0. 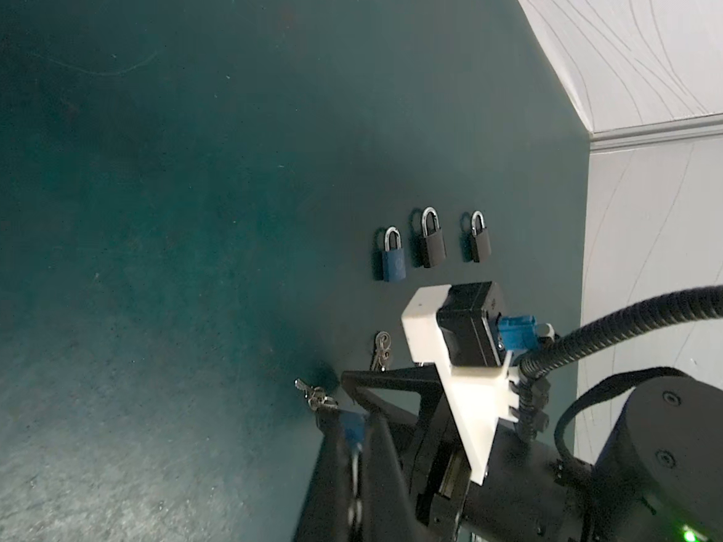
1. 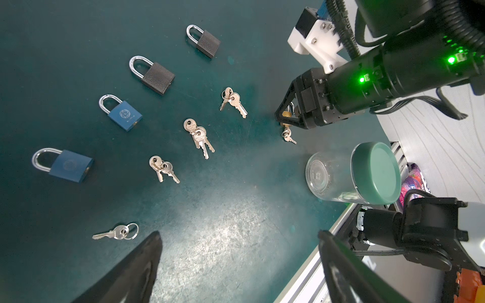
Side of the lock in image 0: right.
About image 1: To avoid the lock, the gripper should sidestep right.
